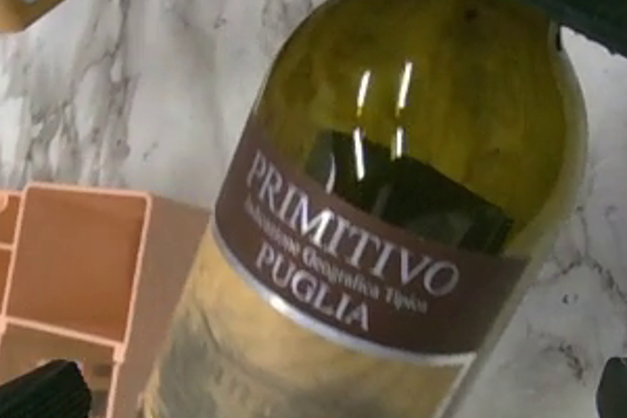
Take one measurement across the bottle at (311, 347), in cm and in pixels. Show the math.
True span: about 6.4 cm
Opposite edges: (187, 285), (445, 414)
Span in pixels = sqrt((445 - 187)^2 + (414 - 285)^2) = 288 px
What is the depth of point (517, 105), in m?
0.18
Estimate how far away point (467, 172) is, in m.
0.18
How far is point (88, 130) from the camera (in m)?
0.53
